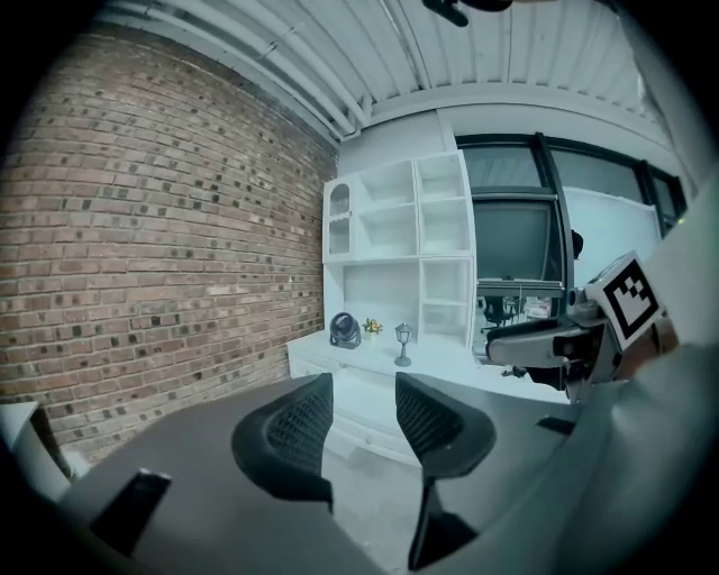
Pixel (374, 401) further away than pixel (370, 289)? True or false?
Answer: False.
Pixel (307, 325) further away than pixel (376, 408)? True or false?
Answer: True.
Pixel (413, 439) further away than pixel (327, 189)? True or false?
Answer: False.
Estimate how far from the lens pixel (502, 310) is. Measure in inches.
Answer: 50.0 inches.
Give an estimate of the distance between pixel (307, 325) and pixel (374, 401). Measure in inches.
Answer: 32.7 inches.
